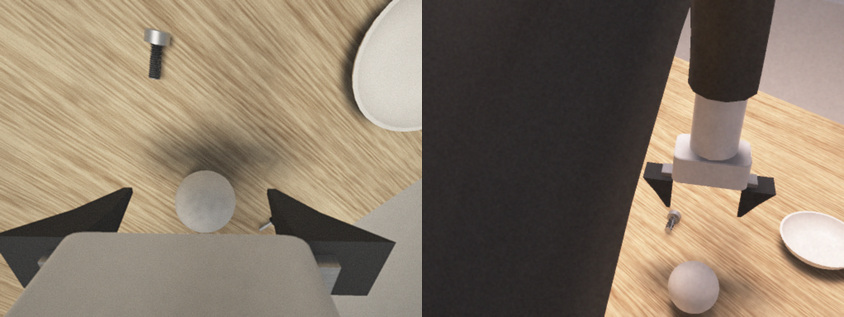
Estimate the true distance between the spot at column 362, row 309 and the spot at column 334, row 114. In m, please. The distance is about 1.75 m.
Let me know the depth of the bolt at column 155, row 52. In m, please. I'd estimate 0.17 m.
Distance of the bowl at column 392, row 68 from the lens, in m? Its depth is about 0.18 m.
